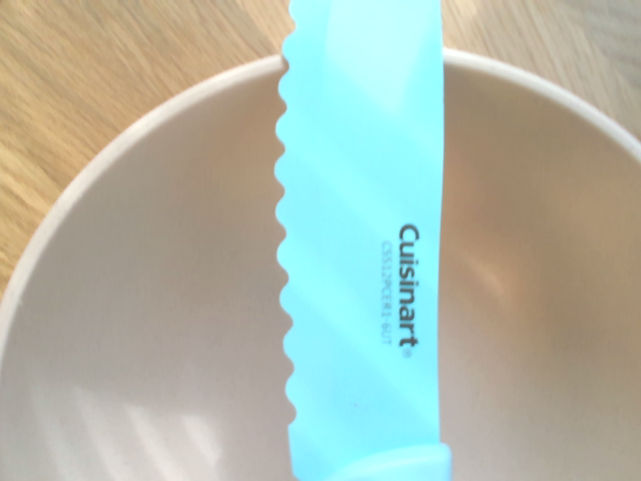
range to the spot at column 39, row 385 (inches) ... 6.1
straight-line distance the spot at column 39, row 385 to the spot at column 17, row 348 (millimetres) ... 15
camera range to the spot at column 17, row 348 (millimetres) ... 146
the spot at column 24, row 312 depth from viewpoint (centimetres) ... 14.6
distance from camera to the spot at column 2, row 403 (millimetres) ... 143
